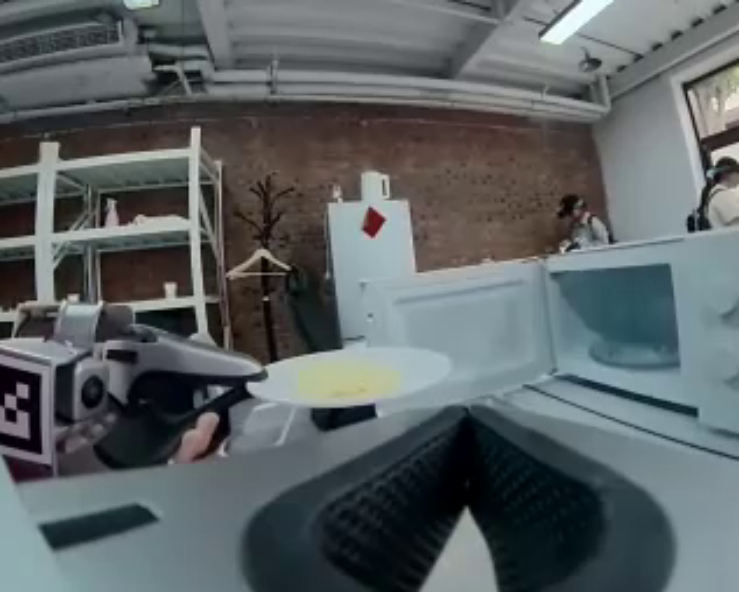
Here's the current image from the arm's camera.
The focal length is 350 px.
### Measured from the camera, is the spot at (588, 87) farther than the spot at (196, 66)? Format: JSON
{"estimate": true}

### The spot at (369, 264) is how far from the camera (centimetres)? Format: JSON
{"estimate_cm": 203}

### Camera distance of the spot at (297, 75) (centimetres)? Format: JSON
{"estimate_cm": 208}

